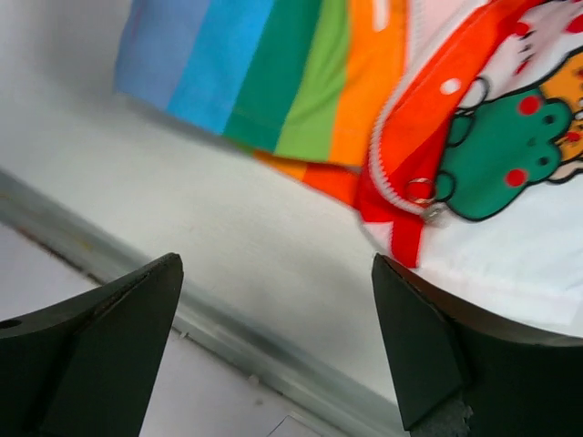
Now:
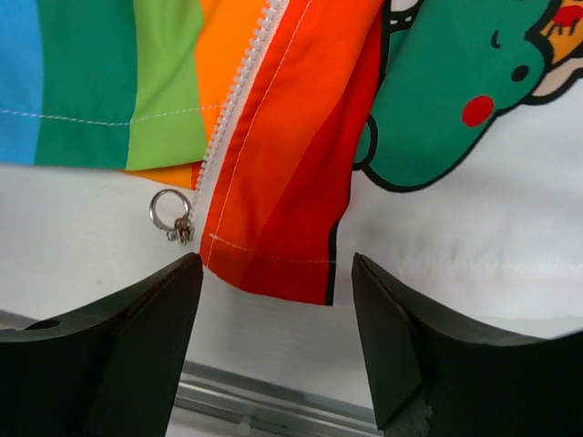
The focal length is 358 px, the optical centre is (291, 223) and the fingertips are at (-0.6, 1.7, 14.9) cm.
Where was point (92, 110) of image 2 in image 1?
[261, 115]
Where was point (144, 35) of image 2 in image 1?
[305, 79]
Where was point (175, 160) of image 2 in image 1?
[304, 158]
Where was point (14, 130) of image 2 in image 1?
[214, 113]
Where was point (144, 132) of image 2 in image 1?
[287, 136]
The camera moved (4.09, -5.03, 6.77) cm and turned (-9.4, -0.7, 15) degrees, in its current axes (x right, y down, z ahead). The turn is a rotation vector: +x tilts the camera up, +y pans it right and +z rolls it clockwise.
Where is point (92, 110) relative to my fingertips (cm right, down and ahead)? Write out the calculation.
In image 1: (261, 115)
Lens distortion: small
With the camera's turn undone = (261, 115) rotated by (9.4, 0.7, -15) degrees = (227, 60)
Disparity in x = 227 - 92 = 135 px
Pixels from centre = 227 - 291 = -64 px
Depth = (focal length * move right - pixels from centre * move ahead) / disparity = (358 * 4.09 - (-64) * 6.77) / 135 = (1464.22 - (-433.28)) / 135 = 1897.5 / 135 = 14.1 cm
Right of the camera = (x - centre x) * depth / focal length = (92 - 291) * 14.1 / 358 = -7.8 cm
Down from the camera = (y - centre y) * depth / focal length = (110 - 223) * 14.1 / 358 = -4.5 cm
Offset = (right, down, depth) - fingertips = (-7.8, -4.5, 14.1) - (-0.6, 1.7, 14.9) = (-7.2, -6.2, -0.8) cm
If I closed now, would that point be between the fingertips? no
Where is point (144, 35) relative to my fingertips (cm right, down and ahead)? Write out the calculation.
In image 1: (305, 79)
Lens distortion: small
With the camera's turn undone = (305, 79) rotated by (9.4, 0.7, -15) degrees = (262, 7)
Disparity in x = 262 - 144 = 118 px
Pixels from centre = 262 - 291 = -29 px
Depth = (focal length * move right - pixels from centre * move ahead) / disparity = (358 * 4.09 - (-29) * 6.77) / 118 = (1464.22 - (-196.33)) / 118 = 1660.55 / 118 = 14.1 cm
Right of the camera: about -5.9 cm
Down from the camera: about -7.6 cm
Offset = (right, down, depth) - fingertips = (-5.9, -7.6, 14.1) - (-0.6, 1.7, 14.9) = (-5.3, -9.3, -0.8) cm
If I closed now, would that point be between the fingertips? no
